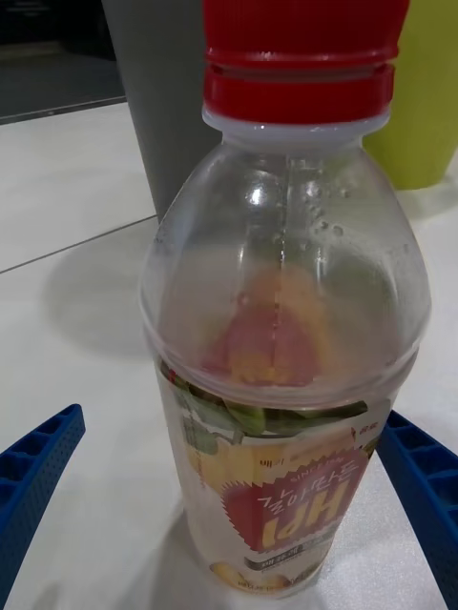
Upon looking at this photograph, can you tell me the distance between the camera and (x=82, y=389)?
256mm

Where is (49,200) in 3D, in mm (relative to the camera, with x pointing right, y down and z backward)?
(-230, -137, -481)

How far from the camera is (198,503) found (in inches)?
4.91

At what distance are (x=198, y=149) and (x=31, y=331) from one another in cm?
19.3

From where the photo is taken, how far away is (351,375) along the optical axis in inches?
2.98

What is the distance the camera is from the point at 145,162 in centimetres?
32.0

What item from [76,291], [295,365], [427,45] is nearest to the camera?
[295,365]

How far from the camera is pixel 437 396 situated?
24.2 centimetres

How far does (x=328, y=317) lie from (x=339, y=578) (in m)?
0.159

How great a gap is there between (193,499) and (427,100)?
0.470m

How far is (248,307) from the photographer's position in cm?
7.3

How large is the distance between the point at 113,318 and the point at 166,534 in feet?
0.572

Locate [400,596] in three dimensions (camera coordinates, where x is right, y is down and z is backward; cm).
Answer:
(7.6, 12.8, -16.4)

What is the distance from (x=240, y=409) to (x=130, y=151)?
634mm

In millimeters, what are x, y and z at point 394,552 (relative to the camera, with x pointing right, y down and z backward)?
(79, 117, -176)

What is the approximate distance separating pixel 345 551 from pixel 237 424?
0.476ft

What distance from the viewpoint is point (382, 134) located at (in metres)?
0.445

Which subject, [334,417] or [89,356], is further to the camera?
[89,356]

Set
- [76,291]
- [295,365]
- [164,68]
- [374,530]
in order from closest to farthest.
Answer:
[295,365] → [374,530] → [164,68] → [76,291]

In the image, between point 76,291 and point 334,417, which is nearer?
point 334,417

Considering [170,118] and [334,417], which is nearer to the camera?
[334,417]

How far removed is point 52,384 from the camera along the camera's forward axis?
259mm

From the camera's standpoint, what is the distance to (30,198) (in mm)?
487
